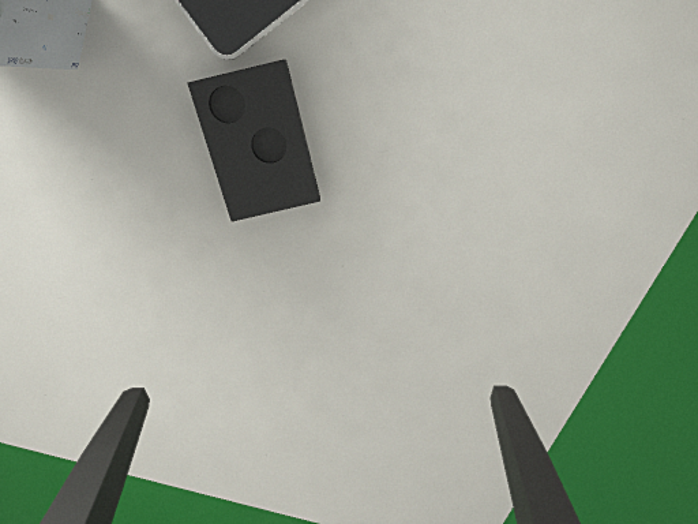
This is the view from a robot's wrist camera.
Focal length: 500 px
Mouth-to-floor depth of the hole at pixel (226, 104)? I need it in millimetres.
5 millimetres
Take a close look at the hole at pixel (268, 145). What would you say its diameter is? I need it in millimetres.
19 millimetres
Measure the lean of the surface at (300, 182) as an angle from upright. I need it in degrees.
90 deg
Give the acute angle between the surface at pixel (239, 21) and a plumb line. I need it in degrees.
90 deg
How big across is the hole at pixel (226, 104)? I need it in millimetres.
19 millimetres
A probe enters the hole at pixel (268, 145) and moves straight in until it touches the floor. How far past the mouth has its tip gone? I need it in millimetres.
6 millimetres
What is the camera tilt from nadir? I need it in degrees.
20 deg
